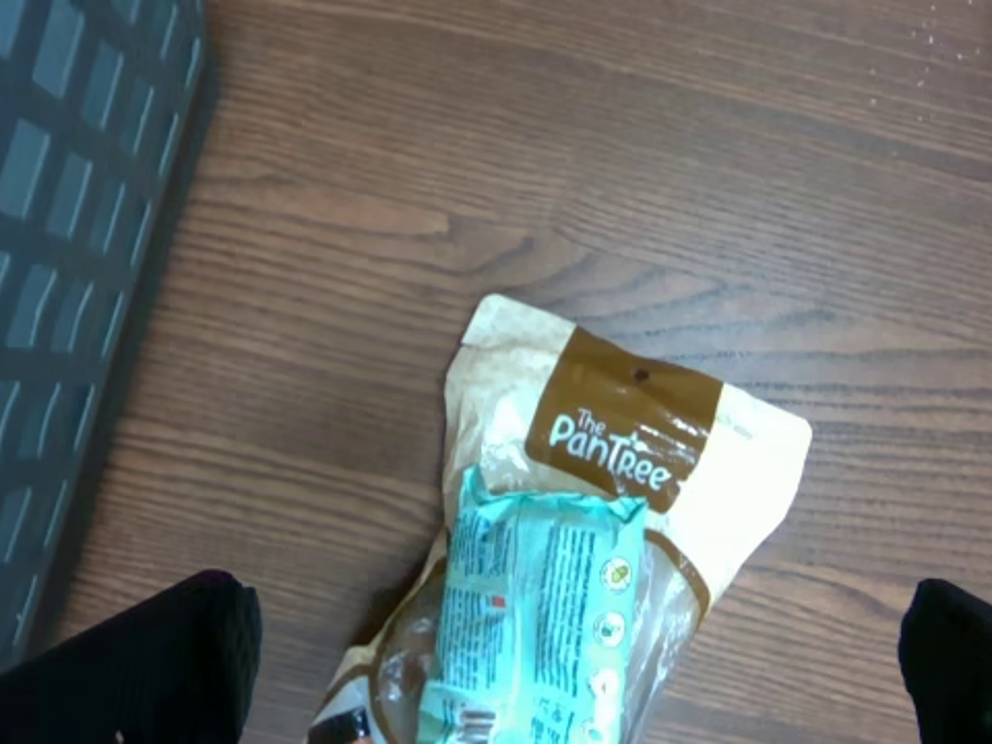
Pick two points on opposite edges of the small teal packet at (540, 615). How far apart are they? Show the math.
True size ≈ 7.0 cm
Opposite edges: (442, 604), (631, 626)
Apparent size = √((631 - 442)² + (626 - 604)²) = 190 px
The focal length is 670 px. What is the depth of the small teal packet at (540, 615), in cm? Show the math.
Distance = focal length × true size / apparent size = 670 × 7.0 / 190 = 24.7 cm
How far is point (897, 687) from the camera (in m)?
0.309
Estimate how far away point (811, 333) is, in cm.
31.8
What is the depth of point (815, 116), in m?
0.325
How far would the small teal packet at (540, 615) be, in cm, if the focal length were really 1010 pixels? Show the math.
Distance = focal length × true size / apparent size = 1010 × 7.0 / 190 = 37.2 cm
